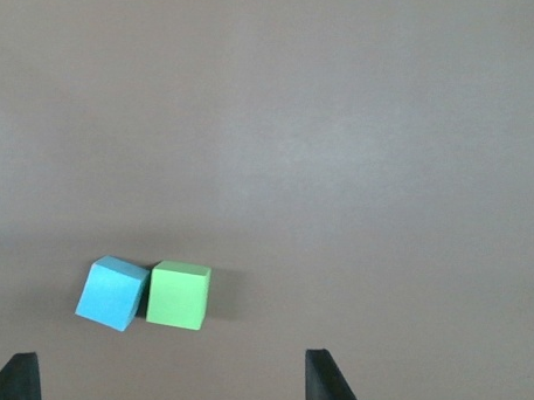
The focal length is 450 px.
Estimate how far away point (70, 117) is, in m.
0.57
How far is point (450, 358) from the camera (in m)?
0.54
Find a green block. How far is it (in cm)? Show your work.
Location: (179, 289)
Endpoints: (150, 291), (205, 298)
Size in the image = √((205 - 150)² + (298 - 291)²) = 55 px
True size ≈ 6.2 cm
Distance = focal length × true size / size in the image = 450 × 6.2 / 55 = 50.7 cm
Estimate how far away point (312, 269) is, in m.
0.55
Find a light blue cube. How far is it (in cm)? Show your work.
Location: (111, 296)
Endpoints: (101, 323), (123, 261)
Size in the image = √((123 - 101)² + (323 - 261)²) = 66 px
True size ≈ 7.4 cm
Distance = focal length × true size / size in the image = 450 × 7.4 / 66 = 50.5 cm
